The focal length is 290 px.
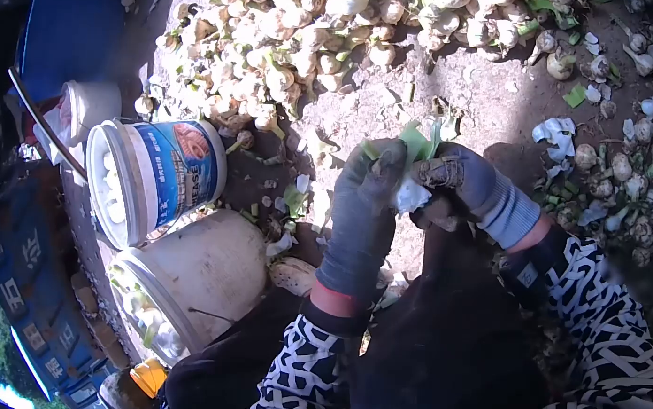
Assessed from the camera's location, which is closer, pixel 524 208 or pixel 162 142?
pixel 524 208

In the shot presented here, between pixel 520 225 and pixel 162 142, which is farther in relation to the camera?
pixel 162 142

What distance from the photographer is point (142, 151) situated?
0.499 meters

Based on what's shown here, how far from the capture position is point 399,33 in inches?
18.29

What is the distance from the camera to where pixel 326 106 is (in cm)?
57.6

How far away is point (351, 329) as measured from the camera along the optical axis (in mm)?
295

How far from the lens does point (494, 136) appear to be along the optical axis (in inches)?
18.31

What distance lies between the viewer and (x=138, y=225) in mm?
499

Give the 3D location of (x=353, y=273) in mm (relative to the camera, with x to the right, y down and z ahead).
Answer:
(26, 69, 283)

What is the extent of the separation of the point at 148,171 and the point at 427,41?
57.7 cm

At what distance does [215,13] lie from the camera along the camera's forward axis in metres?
0.541

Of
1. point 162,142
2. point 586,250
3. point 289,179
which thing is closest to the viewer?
point 586,250

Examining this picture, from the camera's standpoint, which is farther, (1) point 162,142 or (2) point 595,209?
(1) point 162,142

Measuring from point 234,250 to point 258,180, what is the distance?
0.181 meters

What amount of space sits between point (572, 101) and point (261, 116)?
25.31 inches

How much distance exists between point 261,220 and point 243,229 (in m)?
0.056

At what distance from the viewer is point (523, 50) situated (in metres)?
0.381

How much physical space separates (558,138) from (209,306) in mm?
751

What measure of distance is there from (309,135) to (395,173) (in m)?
0.384

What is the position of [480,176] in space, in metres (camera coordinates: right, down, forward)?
(0.140, -0.024, 0.238)

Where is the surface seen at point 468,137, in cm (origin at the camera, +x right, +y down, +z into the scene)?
(26.4, -12.4, 48.5)

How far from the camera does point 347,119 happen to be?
56.7 centimetres

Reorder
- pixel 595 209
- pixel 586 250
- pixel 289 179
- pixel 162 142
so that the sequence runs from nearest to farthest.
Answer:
pixel 586 250, pixel 595 209, pixel 162 142, pixel 289 179
